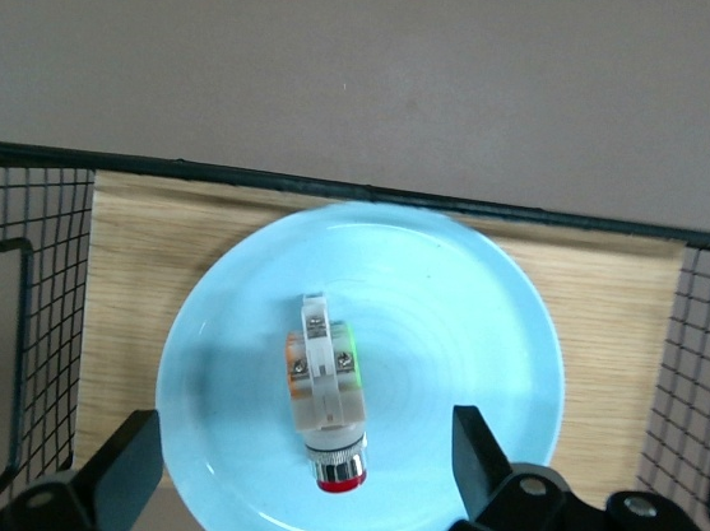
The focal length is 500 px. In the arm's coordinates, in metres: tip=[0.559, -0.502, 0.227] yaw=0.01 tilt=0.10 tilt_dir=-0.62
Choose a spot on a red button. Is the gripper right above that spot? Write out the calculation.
Red button: at (326, 392)
Where the gripper would land: (308, 374)
Offset right in the picture ≈ 0.007 m
Offset up in the picture ≈ -0.007 m
Picture right, in the arm's axes = (cos(yaw), sin(yaw)) = (cos(0.01), sin(0.01)) = (1.000, 0.010)
Picture up, in the arm's axes = (-sin(yaw), cos(yaw)) = (-0.010, 1.000)
Move = offset right × picture right + offset up × picture up = 0.007 × (1.000, 0.010) + (-0.007) × (-0.010, 1.000) = (0.007, -0.007) m
Goal = tip + move = (0.559, -0.502) + (0.007, -0.007) = (0.566, -0.509) m
Length of the move = √(0.007² + (-0.007)²) = 0.010 m
Lined up (within 0.02 m)? 0.010 < 0.02, so yes
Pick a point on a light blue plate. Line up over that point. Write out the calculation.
Light blue plate: at (464, 341)
Where the gripper would land: (308, 374)
Offset right in the picture ≈ 0.075 m
Offset up in the picture ≈ -0.002 m
Picture right, in the arm's axes = (cos(yaw), sin(yaw)) = (cos(0.01), sin(0.01)) = (1.000, 0.010)
Picture up, in the arm's axes = (-sin(yaw), cos(yaw)) = (-0.010, 1.000)
Move = offset right × picture right + offset up × picture up = 0.075 × (1.000, 0.010) + (-0.002) × (-0.010, 1.000) = (0.075, -0.001) m
Goal = tip + move = (0.559, -0.502) + (0.075, -0.001) = (0.634, -0.503) m
Length of the move = √(0.075² + (-0.001)²) = 0.075 m
Lined up before the move (within 0.02 m)? 0.075 ≥ 0.02, so no
